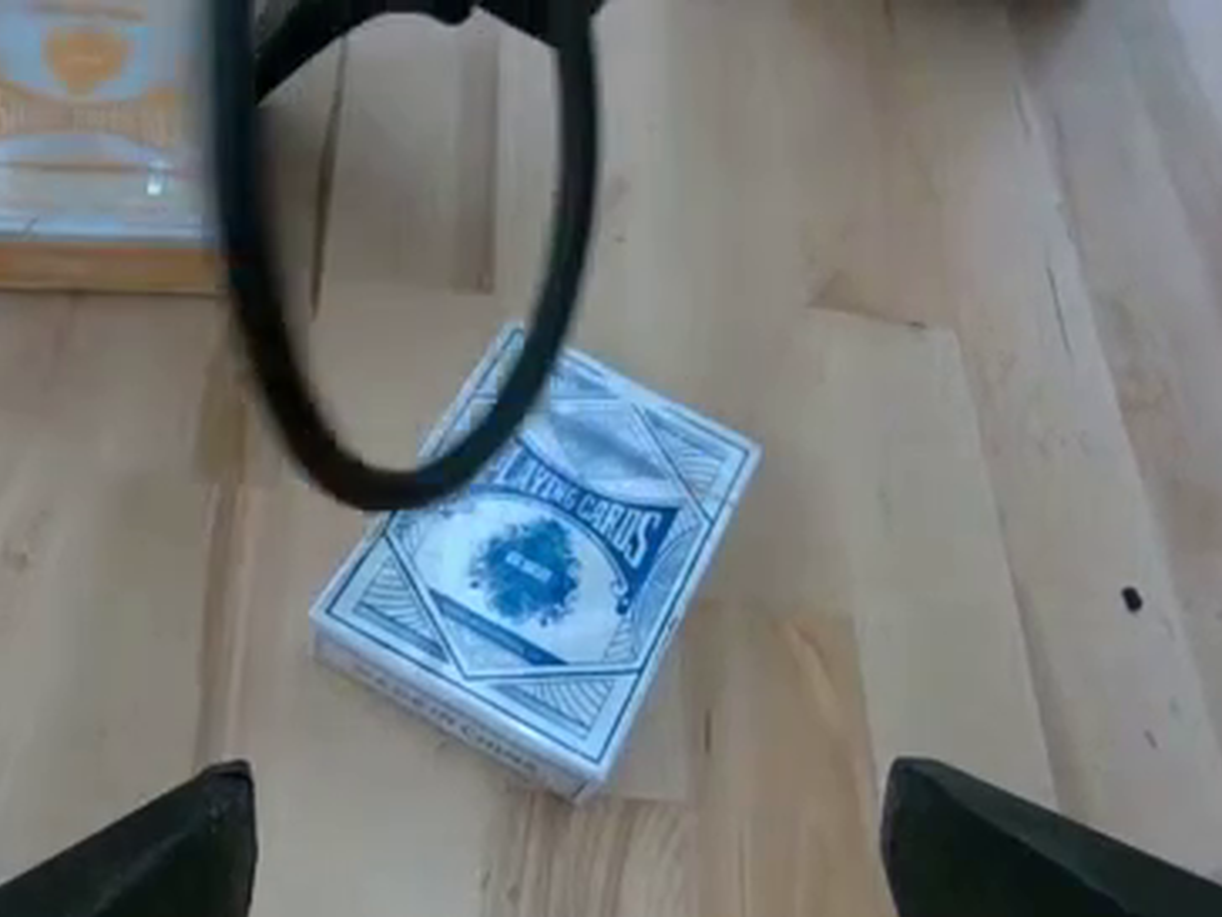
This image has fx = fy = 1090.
Could you tell me the width of the blue-printed pack? A rough figure will do. It's about 6 cm across.
